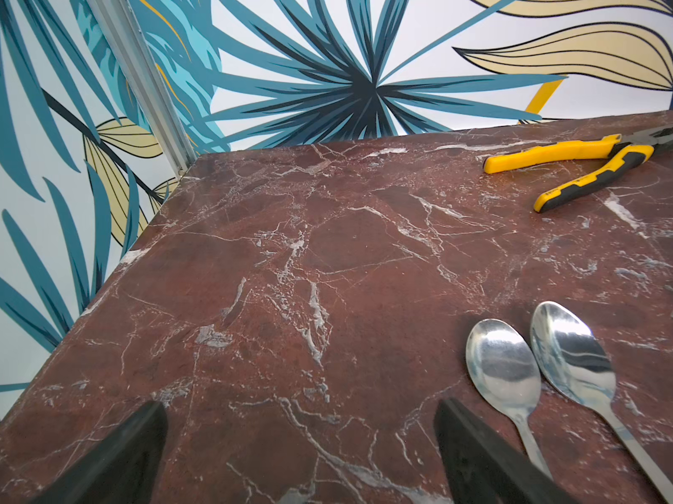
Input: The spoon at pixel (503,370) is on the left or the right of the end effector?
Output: Right.
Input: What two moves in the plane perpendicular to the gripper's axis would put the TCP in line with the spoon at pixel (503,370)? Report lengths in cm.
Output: 12 cm right / 4 cm down.
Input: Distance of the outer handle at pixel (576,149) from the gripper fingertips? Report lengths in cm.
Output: 36 cm.
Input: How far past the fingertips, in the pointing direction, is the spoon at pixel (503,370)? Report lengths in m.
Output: 0.05 m.
